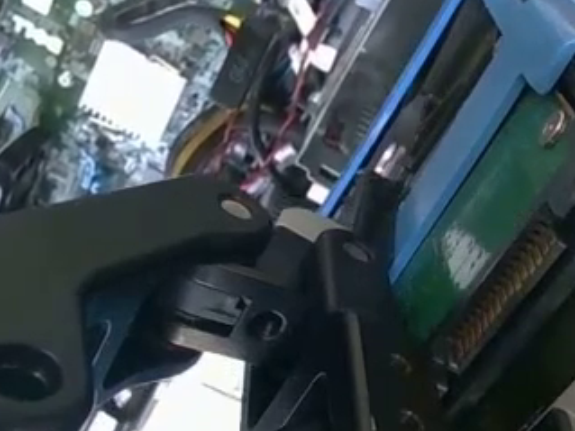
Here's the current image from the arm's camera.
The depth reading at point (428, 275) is 4.6 in.
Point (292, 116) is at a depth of 13.5 in.
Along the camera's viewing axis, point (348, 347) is 3.5 in out.
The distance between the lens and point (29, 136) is 15.4 in.
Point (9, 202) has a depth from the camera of 15.6 in.
